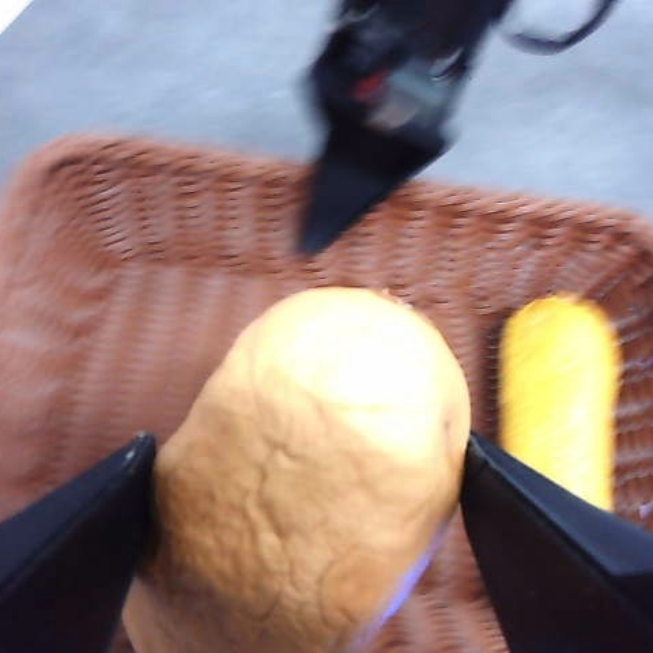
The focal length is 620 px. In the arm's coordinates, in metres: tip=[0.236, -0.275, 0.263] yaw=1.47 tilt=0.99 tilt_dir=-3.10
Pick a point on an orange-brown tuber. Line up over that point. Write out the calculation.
Orange-brown tuber: pixel (316, 461)
Going straight down, the gripper lands at: (305, 452)
Offset right in the picture: about 0.006 m
Offset up in the picture: about -0.010 m
Picture right, in the arm's axes = (cos(yaw), sin(yaw)) = (cos(1.47), sin(1.47)) = (0.101, 0.995)
Picture up, in the arm's axes = (-sin(yaw), cos(yaw)) = (-0.995, 0.101)
Move = offset right * picture right + offset up * picture up = 0.006 * (0.101, 0.995) + (-0.010) * (-0.995, 0.101) = (0.011, 0.005) m
New position = tip + move = (0.236, -0.275) + (0.011, 0.005) = (0.247, -0.270) m
Length of the move = sqrt(0.011^2 + 0.005^2) = 0.012 m
Lined up to begin with (within 0.02 m)? 0.012 < 0.02, so yes
